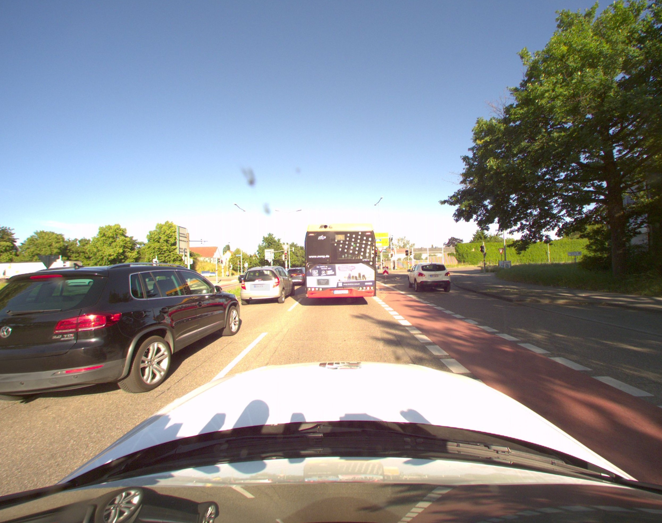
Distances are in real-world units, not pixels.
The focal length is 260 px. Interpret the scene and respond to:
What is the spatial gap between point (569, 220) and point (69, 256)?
85.5 m

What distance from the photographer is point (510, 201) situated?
1441 cm

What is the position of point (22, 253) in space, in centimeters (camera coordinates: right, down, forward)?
(-6354, -152, 5493)

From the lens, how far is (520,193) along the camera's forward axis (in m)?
13.7

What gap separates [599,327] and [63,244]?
3274 inches

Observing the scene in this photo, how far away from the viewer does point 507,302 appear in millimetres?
9715

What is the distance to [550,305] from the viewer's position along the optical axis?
335 inches

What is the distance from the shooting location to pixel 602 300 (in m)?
8.30

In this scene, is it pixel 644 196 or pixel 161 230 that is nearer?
pixel 644 196

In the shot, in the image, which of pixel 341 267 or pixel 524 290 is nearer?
pixel 341 267

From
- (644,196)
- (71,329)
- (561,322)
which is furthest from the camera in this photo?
(644,196)

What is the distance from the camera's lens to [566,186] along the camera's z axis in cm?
1130

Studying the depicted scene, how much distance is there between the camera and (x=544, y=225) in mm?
15423

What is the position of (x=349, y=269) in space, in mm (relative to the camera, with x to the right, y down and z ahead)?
(681, 296, 9186)

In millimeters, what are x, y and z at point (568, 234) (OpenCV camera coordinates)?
(15004, -1688, 15880)

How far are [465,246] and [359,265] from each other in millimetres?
64175

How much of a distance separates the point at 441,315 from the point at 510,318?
177cm

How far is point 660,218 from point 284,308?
2147 cm

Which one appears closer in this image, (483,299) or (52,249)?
(483,299)

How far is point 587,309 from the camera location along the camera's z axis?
7573 millimetres

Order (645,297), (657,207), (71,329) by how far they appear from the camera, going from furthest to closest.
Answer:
1. (657,207)
2. (645,297)
3. (71,329)

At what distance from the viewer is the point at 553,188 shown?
11085 mm

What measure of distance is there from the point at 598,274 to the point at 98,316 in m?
16.7
